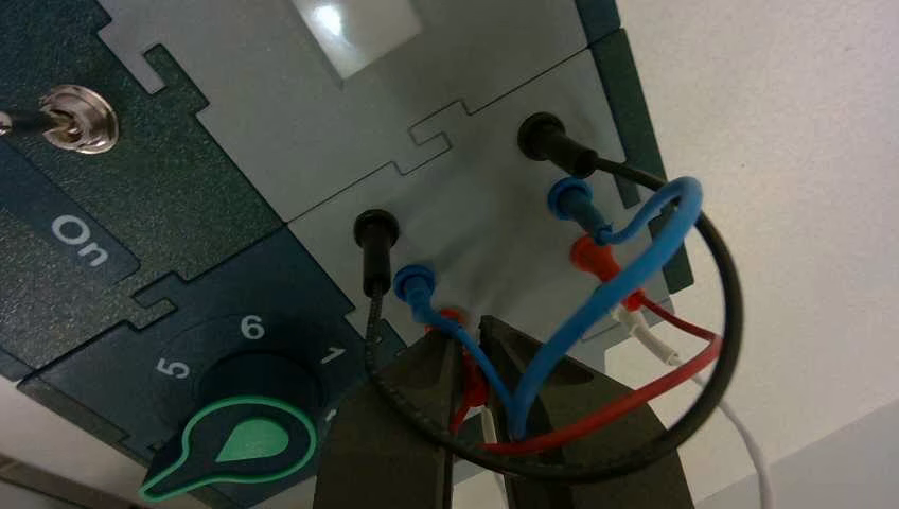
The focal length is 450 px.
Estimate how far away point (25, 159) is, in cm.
11.4
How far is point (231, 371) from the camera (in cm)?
14.7
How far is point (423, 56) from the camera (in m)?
0.116
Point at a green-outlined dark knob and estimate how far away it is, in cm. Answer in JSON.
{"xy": [252, 443], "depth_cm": 14.6}
